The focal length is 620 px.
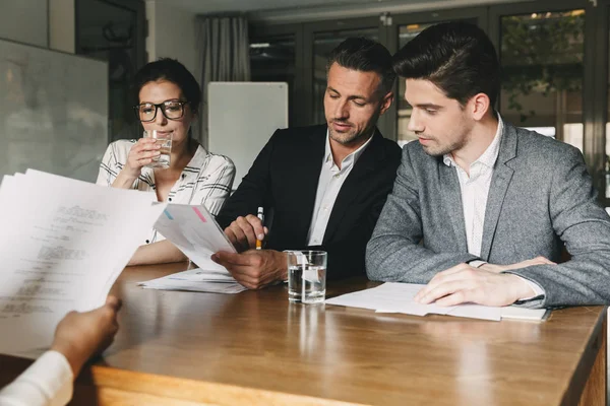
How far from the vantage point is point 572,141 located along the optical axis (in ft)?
16.9

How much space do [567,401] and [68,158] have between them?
13.3 feet

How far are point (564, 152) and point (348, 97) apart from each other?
0.69 metres

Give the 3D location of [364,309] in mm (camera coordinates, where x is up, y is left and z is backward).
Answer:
(-193, -108, -1124)

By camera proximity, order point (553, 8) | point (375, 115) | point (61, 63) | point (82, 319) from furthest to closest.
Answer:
point (553, 8) > point (61, 63) > point (375, 115) > point (82, 319)

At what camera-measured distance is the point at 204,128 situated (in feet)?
19.6

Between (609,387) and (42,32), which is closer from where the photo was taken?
(609,387)

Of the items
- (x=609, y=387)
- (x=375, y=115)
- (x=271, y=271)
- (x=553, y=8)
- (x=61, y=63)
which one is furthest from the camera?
(x=553, y=8)

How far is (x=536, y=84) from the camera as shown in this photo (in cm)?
517

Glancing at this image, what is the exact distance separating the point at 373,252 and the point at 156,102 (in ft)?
3.48

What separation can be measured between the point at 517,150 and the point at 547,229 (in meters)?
0.22

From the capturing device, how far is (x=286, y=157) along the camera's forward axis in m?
2.05

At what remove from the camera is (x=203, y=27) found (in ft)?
19.4

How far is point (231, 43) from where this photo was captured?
5879mm

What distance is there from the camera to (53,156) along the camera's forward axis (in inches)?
162

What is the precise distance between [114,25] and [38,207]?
4646mm

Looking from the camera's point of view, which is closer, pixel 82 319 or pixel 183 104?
pixel 82 319

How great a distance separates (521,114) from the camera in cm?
524

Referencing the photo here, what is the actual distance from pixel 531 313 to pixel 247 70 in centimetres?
511

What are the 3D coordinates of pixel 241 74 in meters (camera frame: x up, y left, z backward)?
(1.22, 0.60, -5.87)

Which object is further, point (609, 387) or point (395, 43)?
point (395, 43)

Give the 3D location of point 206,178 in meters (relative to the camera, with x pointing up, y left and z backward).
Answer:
(0.09, 0.34, -2.15)

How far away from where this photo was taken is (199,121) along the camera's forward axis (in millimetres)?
5926
